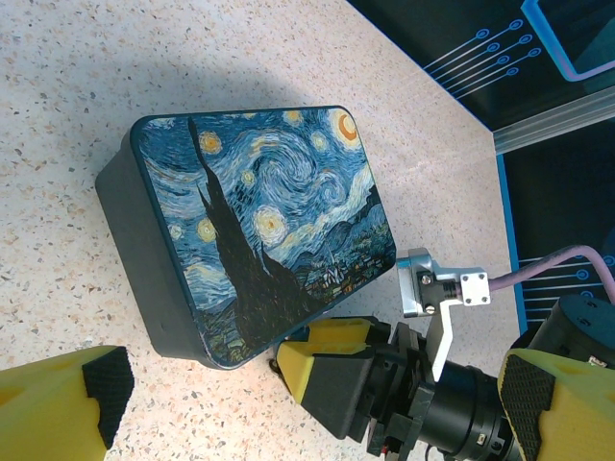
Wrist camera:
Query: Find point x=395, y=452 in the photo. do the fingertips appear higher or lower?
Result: higher
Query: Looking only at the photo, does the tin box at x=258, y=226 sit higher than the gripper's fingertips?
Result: yes
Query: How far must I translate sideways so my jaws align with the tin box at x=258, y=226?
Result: left 3.0 centimeters
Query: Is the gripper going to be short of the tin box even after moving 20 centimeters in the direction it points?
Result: no
